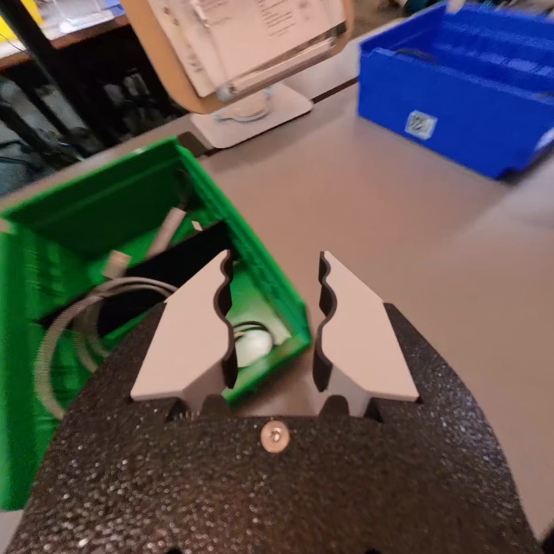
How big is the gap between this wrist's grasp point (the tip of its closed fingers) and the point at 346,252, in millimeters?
175

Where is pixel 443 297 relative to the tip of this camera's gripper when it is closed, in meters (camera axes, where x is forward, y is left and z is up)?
(0.104, -0.184, -0.038)

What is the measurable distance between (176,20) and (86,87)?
161.0cm

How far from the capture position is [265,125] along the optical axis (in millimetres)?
455

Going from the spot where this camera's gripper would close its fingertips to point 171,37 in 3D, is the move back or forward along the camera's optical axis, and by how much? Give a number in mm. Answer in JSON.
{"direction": "forward", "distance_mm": 135}

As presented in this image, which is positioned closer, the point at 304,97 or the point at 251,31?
the point at 251,31

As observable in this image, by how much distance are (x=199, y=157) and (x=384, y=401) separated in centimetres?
48.9

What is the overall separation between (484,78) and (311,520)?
0.651 m

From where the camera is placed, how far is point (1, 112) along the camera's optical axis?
3.895 feet

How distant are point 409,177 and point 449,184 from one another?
2.11 inches

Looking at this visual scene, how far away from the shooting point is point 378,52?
340 millimetres

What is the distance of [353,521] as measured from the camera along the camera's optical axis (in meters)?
0.039

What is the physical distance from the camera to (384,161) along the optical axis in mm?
375

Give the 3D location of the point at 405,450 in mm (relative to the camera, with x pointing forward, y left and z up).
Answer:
(48, -27, -36)

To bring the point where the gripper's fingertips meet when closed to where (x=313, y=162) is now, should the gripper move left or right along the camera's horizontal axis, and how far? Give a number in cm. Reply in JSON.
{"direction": "right", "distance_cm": 6.2}

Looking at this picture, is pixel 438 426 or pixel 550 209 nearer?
pixel 438 426

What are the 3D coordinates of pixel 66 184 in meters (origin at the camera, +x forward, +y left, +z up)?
(0.268, 0.243, 0.106)

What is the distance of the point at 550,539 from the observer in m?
0.167

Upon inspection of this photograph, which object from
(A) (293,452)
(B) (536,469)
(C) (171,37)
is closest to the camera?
(A) (293,452)

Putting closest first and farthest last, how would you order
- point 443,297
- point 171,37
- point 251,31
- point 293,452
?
point 293,452 → point 443,297 → point 171,37 → point 251,31

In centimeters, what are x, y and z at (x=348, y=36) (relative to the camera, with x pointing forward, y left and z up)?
(39.4, -12.0, 40.7)

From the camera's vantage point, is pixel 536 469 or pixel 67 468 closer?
pixel 67 468

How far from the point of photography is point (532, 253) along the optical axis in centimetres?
27.0

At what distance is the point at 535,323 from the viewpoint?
9.19 inches

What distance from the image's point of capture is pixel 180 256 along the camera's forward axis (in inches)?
9.74

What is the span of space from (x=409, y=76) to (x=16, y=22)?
0.726 meters

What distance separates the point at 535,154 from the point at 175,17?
46.8 cm
